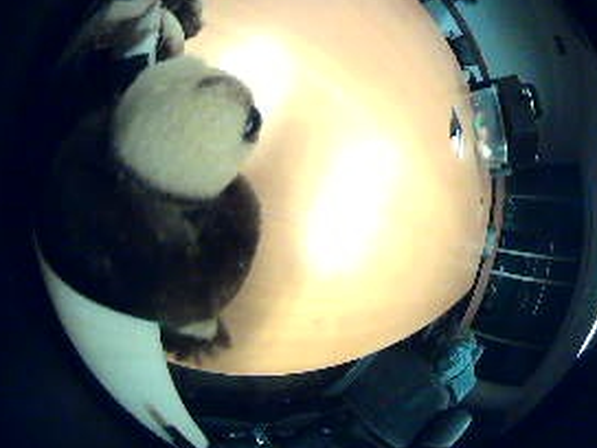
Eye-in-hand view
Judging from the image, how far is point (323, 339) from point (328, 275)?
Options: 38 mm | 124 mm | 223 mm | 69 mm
124 mm
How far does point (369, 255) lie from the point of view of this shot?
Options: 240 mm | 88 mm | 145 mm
240 mm
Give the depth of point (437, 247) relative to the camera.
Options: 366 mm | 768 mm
366 mm
